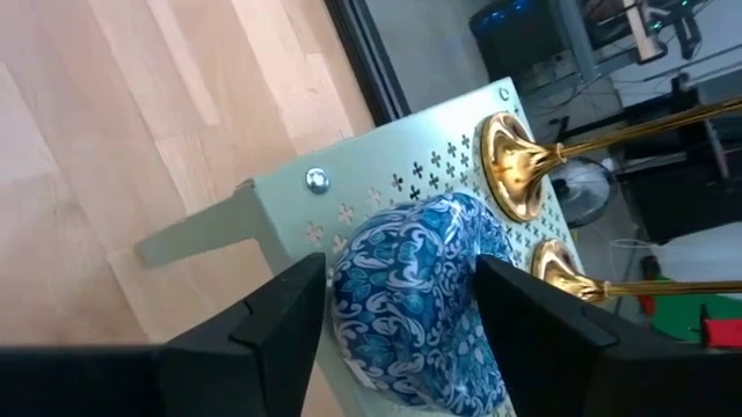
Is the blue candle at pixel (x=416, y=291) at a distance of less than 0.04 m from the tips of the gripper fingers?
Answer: Yes
